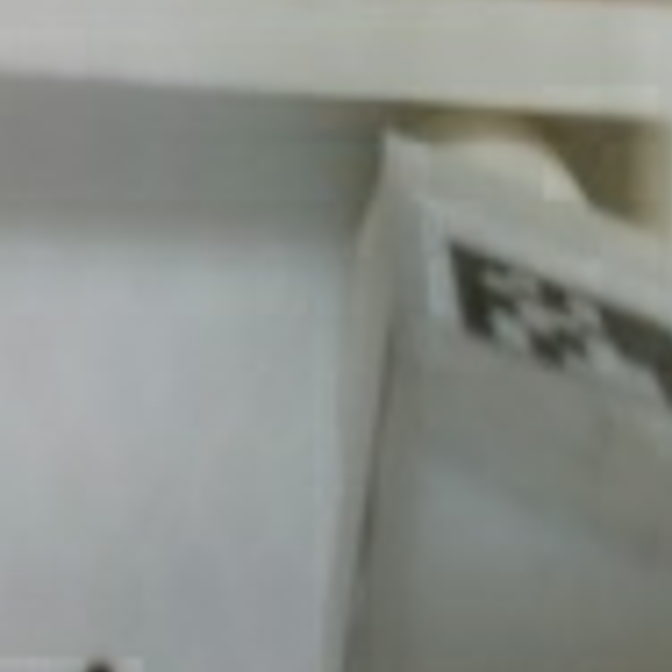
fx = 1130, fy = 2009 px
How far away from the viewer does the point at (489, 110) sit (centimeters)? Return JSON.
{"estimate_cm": 11.8}
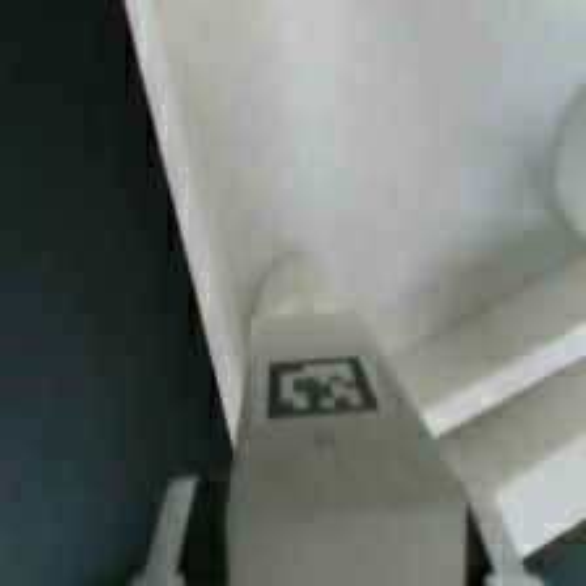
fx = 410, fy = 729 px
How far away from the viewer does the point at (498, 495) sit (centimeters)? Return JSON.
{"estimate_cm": 14.5}
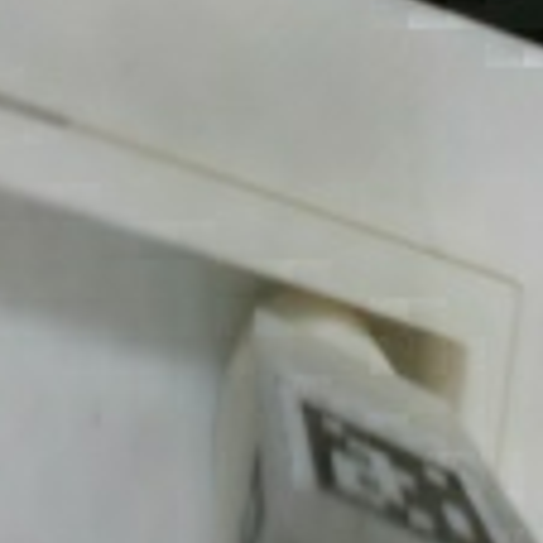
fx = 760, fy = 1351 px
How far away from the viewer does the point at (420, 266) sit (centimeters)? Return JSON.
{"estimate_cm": 11.6}
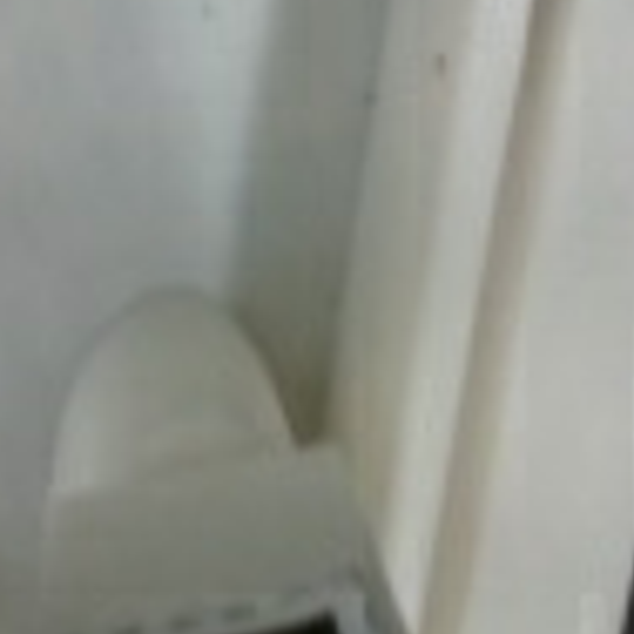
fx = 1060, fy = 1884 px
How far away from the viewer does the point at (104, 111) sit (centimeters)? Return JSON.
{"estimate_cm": 13.4}
